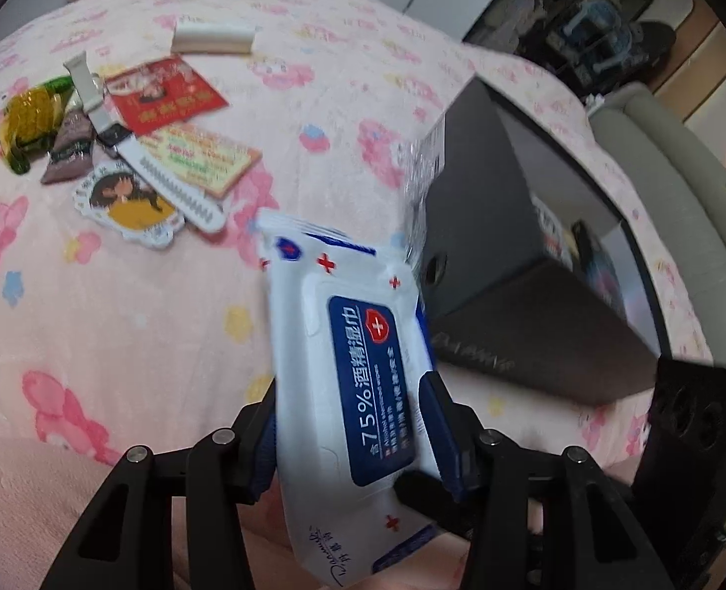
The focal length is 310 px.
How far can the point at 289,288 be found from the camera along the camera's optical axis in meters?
0.114

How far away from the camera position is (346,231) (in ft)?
0.653

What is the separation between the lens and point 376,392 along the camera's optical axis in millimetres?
117

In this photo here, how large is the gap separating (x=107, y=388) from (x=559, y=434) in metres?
0.343

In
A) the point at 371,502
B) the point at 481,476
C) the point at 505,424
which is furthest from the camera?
the point at 505,424

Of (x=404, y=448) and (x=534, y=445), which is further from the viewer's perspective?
(x=534, y=445)

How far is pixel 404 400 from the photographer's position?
0.405 ft

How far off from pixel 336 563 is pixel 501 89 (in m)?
0.988

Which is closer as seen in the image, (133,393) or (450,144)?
(133,393)

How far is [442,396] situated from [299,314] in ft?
0.197

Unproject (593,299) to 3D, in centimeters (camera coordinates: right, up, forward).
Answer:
(11.1, -0.2, 11.7)

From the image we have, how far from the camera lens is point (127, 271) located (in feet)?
0.413

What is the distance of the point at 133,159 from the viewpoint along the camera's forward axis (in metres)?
0.145

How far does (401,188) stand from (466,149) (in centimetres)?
6.8

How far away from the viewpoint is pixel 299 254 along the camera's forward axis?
124 millimetres

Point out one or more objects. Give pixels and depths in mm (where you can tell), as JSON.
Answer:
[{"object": "pink blanket", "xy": [83, 299]}, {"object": "box", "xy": [532, 295], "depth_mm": 124}, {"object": "wipes pack", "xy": [352, 374], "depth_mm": 115}]

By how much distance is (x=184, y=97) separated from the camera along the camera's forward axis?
7.46 inches

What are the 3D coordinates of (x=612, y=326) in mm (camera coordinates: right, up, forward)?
(142, -17, 130)
